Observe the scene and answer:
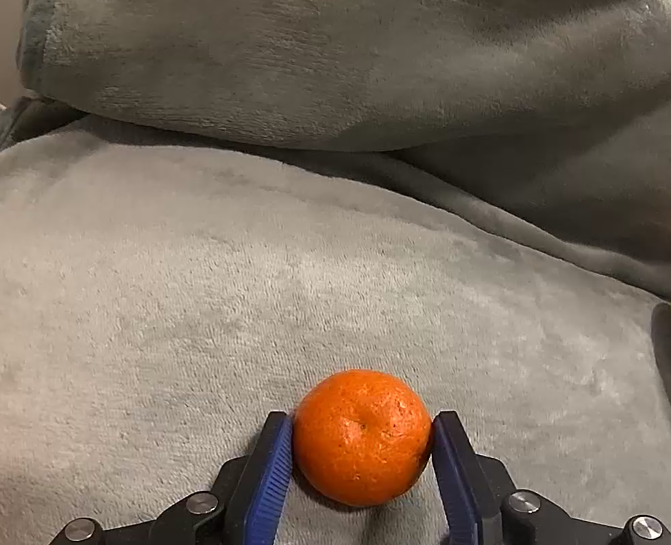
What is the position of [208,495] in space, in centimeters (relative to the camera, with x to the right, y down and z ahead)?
(-2.8, 4.7, 7.8)

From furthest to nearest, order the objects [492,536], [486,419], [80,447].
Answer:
1. [486,419]
2. [80,447]
3. [492,536]

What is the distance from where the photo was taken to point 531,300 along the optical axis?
20.7 centimetres

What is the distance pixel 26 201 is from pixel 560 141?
0.274 metres

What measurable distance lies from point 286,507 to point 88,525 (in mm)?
60

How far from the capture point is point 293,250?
173mm

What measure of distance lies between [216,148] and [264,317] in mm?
103

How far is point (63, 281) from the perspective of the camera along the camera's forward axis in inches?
5.05

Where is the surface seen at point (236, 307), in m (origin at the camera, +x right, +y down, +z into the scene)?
(-0.035, 0.012, 0.146)

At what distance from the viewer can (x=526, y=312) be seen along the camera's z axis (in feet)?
0.651

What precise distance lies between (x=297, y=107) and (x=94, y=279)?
0.389 feet

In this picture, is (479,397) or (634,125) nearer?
(479,397)

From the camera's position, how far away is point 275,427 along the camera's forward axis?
0.352 feet

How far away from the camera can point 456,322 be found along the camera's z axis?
0.177 meters

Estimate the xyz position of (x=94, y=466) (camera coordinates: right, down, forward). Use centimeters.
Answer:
(-6.9, 5.2, 9.5)

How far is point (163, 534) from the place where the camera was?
6.3 centimetres

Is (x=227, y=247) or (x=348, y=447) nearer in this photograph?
(x=348, y=447)

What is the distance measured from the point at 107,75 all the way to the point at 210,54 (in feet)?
0.155

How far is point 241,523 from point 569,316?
210 millimetres

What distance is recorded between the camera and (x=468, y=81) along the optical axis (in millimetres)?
173

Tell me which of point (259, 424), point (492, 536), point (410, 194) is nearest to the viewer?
point (492, 536)

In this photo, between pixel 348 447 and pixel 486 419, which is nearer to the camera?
pixel 348 447

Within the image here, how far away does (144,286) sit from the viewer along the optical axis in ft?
0.456
